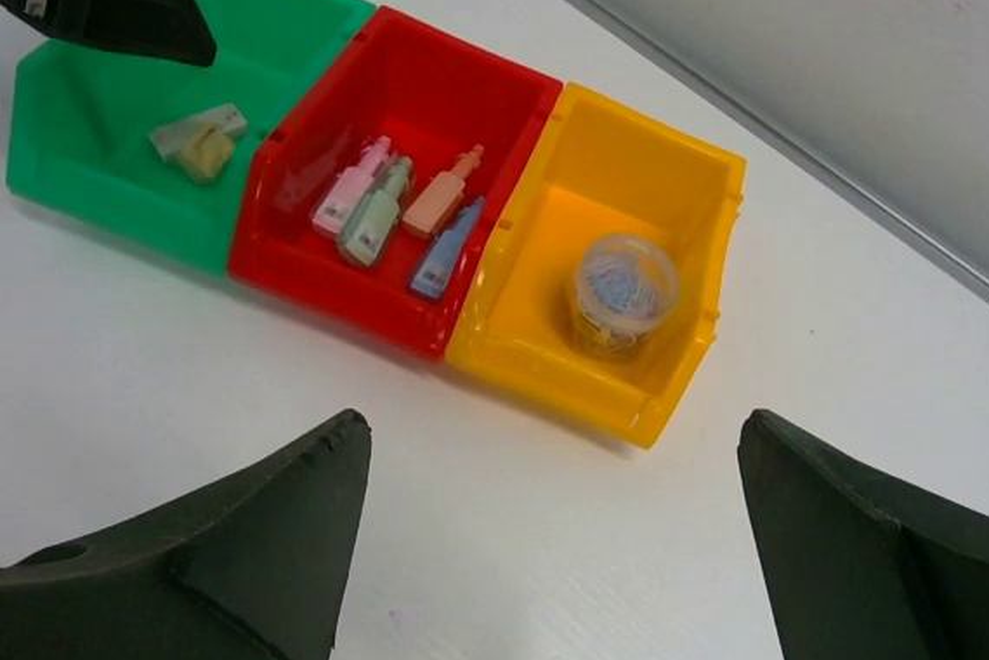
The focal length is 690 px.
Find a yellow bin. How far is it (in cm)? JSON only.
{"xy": [608, 172], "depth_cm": 43.7}
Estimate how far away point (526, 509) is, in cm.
34.9
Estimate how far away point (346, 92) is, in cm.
37.7
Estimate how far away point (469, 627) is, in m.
0.315
